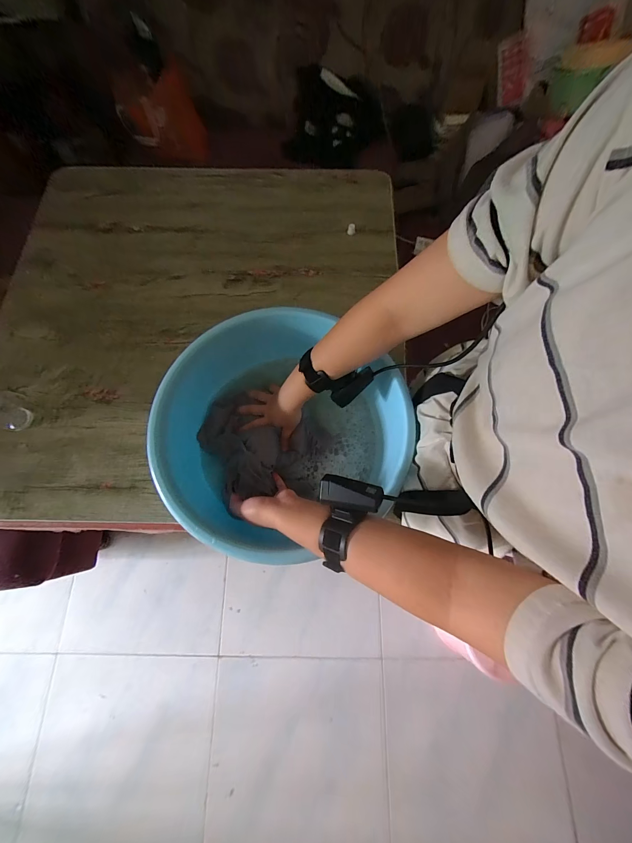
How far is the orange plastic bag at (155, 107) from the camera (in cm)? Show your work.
Endpoints: (163, 67), (205, 163)
Physical span ≈ 42.1 cm
Span in pixels = √((205 − 163)² + (163 − 67)²) = 105 px
Focal length ≈ 300 px
Distance = focal length × physical span / span in pixels = 300 × 42.1 / 105 = 120.3 cm
